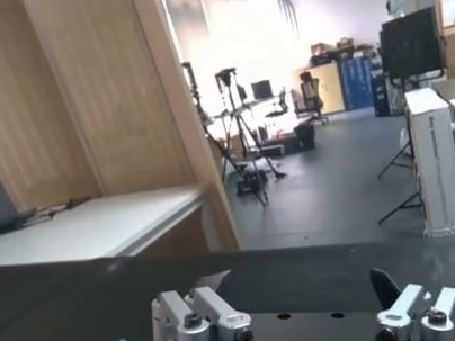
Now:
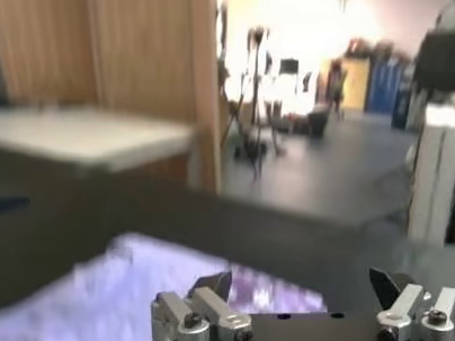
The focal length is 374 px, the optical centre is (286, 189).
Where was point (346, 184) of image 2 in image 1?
[352, 185]
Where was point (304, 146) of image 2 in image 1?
[300, 162]
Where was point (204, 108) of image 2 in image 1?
[200, 164]
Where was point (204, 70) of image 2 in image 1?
[189, 128]
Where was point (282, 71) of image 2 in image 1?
[256, 96]
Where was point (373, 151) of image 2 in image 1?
[367, 145]
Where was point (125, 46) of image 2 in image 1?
[109, 130]
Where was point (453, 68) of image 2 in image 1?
[417, 50]
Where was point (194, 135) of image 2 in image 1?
[200, 194]
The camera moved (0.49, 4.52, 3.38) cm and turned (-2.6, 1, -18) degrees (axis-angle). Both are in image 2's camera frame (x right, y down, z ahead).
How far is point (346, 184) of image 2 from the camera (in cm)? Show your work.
In image 1: (352, 185)
Lens distortion: small
With the camera's turn undone = (352, 185) rotated by (2.6, -1, 18) degrees = (346, 188)
Parallax in y = 188 - 184 = 4 px, too small to triangulate
Depth ~ 339.9 cm
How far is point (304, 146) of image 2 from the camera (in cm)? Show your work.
In image 1: (300, 162)
Lens distortion: small
With the camera's turn undone = (300, 162) rotated by (2.6, -1, 18) degrees = (304, 150)
Parallax in y = 150 - 146 = 4 px, too small to triangulate
Depth ~ 470.1 cm
